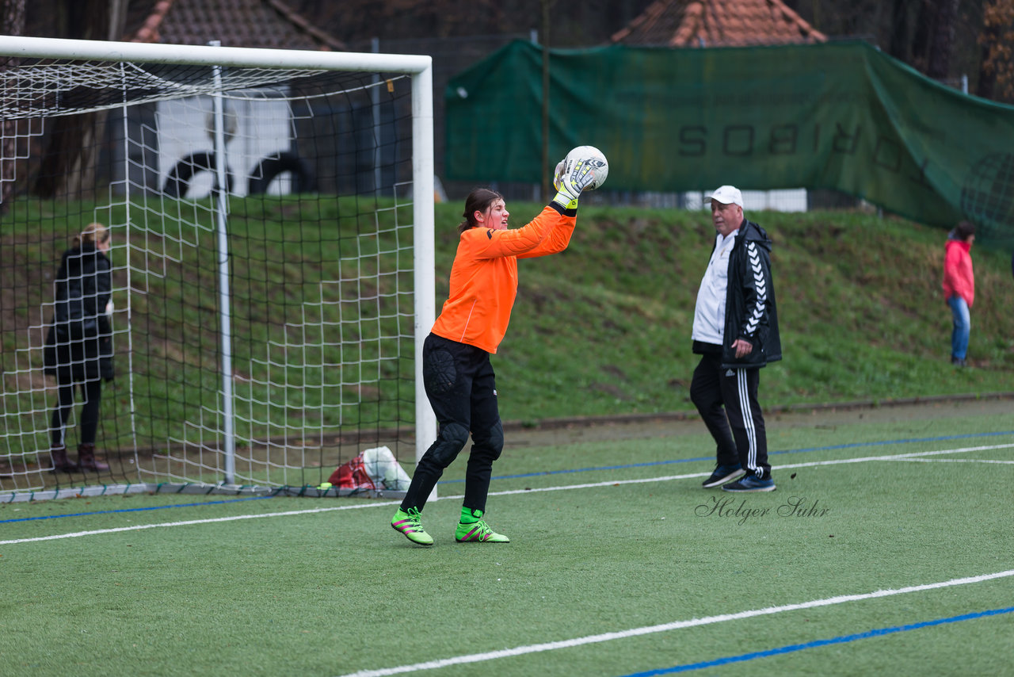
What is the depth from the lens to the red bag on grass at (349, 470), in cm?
1739.1
